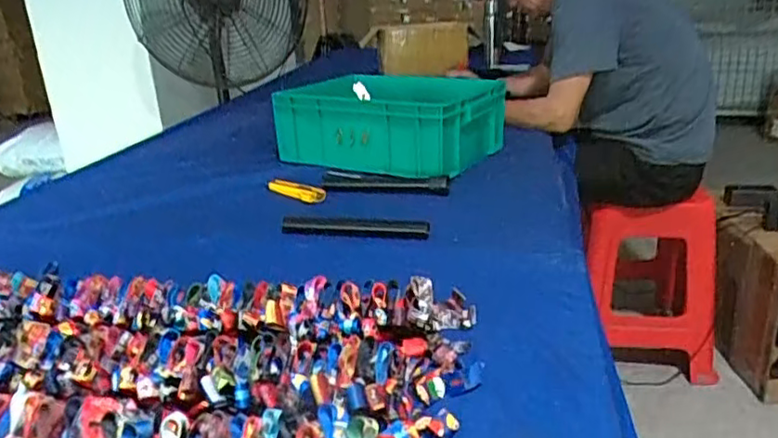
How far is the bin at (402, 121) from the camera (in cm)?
123.2
